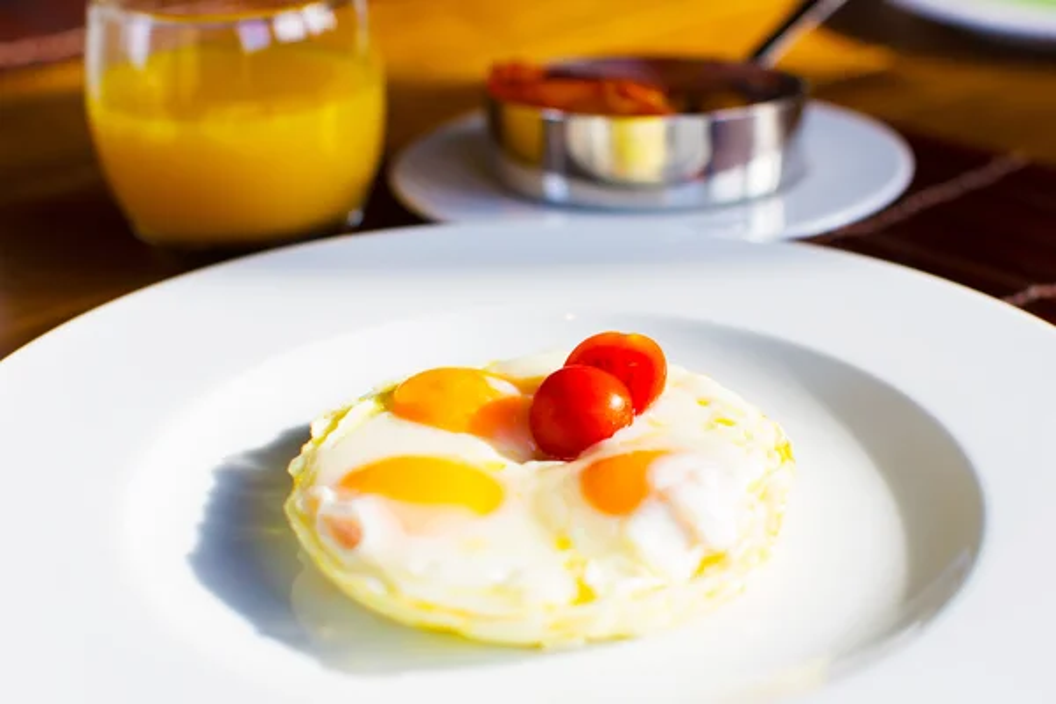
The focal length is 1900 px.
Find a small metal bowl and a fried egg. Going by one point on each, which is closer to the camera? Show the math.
Small metal bowl: pixel (659, 148), depth ~ 57.4 cm
Fried egg: pixel (532, 516), depth ~ 41.4 cm
Comparison: 41.4 < 57.4
Closer to the camera: fried egg
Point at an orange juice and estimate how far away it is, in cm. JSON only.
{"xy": [240, 139], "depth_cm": 54.9}
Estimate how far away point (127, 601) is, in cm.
39.7
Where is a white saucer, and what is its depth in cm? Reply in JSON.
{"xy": [787, 215], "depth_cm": 57.7}
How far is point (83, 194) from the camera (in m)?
0.616
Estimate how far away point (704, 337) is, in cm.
50.7
